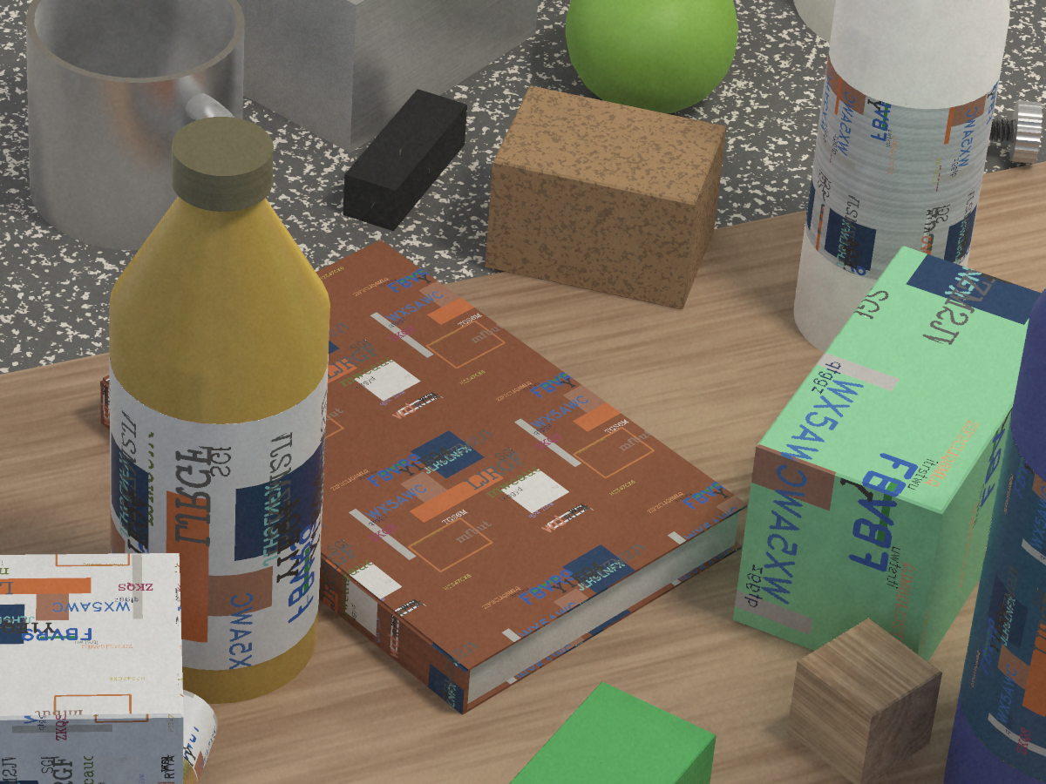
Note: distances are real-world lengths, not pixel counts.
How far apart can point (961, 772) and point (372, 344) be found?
0.28 meters

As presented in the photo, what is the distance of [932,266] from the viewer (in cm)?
131.3

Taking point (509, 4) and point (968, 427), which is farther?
point (509, 4)

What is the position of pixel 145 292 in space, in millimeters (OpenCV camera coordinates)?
(-113, -30, 1155)

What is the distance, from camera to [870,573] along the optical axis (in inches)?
48.91

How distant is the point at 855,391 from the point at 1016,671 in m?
0.14

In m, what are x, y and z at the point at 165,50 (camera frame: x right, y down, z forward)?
(-0.135, -0.129, 1.454)

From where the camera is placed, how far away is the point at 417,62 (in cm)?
148.5

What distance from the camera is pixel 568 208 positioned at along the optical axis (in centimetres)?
139.6

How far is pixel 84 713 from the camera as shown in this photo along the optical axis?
1.00 metres

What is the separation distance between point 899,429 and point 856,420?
0.046ft

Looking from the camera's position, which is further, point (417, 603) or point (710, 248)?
point (710, 248)

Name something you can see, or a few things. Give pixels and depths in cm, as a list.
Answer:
- bottle (224, 415): 116.1 cm
- mug (118, 120): 138.3 cm

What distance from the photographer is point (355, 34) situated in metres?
1.44

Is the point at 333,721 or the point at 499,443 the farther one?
the point at 499,443

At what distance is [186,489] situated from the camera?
1.18m

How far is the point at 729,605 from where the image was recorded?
50.74 inches

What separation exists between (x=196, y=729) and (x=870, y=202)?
1.047ft
